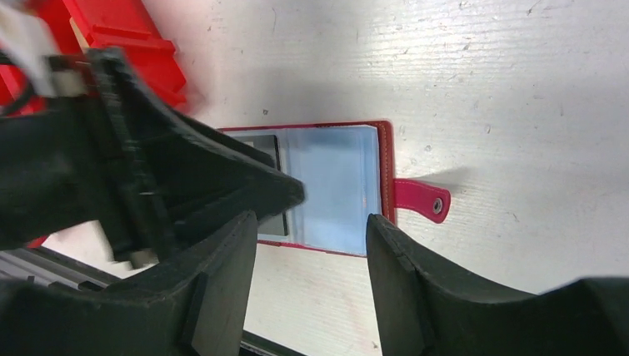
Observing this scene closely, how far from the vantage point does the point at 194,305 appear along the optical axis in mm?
72

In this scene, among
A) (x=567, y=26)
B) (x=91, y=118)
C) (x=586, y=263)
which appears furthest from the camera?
(x=586, y=263)

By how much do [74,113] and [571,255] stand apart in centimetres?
27.0

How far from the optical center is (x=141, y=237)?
15.6 cm

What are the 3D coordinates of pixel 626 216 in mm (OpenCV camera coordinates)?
(175, 22, 198)

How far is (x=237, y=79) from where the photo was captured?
300 mm

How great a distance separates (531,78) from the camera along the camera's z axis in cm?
20.4

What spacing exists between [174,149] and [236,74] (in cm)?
16.1

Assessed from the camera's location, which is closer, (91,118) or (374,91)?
(91,118)

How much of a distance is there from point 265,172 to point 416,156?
0.369 feet

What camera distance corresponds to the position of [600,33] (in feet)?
0.61

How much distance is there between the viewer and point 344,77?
25.7cm

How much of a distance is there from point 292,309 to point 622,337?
0.32 m

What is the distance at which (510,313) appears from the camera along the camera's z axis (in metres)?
0.04

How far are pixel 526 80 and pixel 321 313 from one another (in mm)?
238

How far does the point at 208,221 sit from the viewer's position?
0.572 feet

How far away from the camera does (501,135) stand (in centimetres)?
21.8

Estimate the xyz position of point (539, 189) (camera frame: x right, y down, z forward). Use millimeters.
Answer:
(136, 7, 216)

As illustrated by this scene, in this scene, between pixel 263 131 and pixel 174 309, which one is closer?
pixel 174 309

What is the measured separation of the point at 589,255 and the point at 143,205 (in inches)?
9.62

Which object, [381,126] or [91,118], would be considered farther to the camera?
[381,126]

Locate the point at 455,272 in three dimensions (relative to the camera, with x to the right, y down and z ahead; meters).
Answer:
(0.033, 0.022, 0.084)

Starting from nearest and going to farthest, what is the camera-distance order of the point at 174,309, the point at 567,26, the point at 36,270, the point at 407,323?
the point at 174,309
the point at 407,323
the point at 567,26
the point at 36,270
